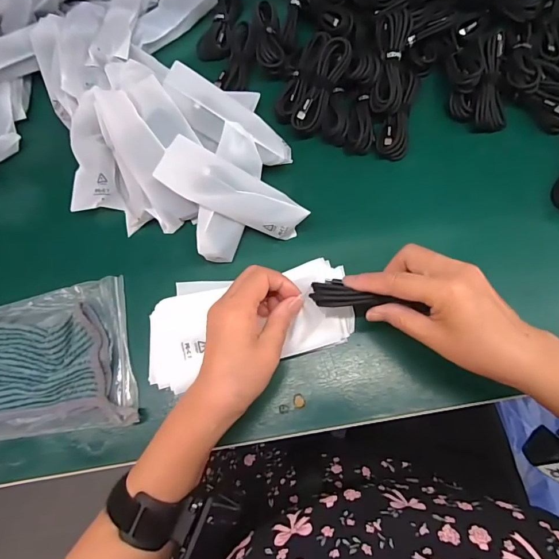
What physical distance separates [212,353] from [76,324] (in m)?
0.18

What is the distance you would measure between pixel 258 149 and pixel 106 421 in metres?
0.31

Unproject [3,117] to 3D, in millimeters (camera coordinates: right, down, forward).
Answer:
(-327, -193, 461)

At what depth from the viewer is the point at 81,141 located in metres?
0.44

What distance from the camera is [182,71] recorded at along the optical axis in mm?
402

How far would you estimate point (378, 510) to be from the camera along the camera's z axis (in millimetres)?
252

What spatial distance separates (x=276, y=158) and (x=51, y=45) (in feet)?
1.01

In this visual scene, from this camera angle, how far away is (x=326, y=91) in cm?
43.4

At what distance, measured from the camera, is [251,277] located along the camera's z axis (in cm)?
31.8

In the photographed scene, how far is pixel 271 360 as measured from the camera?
0.31 metres

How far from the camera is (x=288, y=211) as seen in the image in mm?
390

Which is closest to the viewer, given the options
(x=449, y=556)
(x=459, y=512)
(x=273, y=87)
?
(x=449, y=556)

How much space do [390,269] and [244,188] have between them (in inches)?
6.59

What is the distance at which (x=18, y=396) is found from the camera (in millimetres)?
387

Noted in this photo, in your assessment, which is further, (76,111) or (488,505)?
(76,111)

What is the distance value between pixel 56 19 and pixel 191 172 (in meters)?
0.29

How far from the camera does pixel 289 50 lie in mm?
465

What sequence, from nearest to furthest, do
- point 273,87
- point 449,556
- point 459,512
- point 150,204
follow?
point 449,556 → point 459,512 → point 150,204 → point 273,87

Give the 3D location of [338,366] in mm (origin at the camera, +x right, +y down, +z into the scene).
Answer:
(57, 84, 386)

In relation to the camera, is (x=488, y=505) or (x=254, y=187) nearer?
(x=488, y=505)

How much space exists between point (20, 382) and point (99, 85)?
12.91 inches

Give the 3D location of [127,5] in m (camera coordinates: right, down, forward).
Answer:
(-0.185, -0.335, 0.466)

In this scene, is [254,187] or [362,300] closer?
[362,300]
